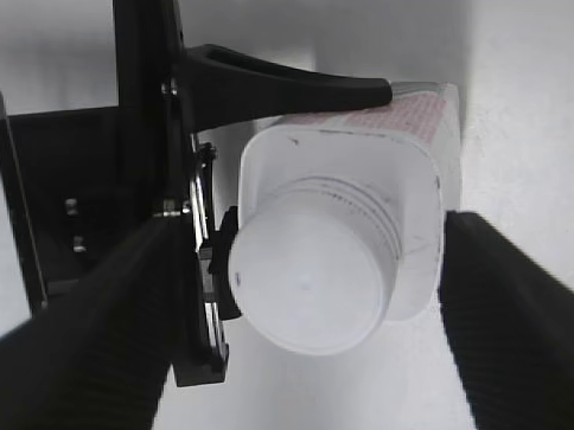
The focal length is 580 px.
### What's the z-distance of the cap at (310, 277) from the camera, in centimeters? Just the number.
13.2

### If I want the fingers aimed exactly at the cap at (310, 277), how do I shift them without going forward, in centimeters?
left by 0.0 / down by 1.1

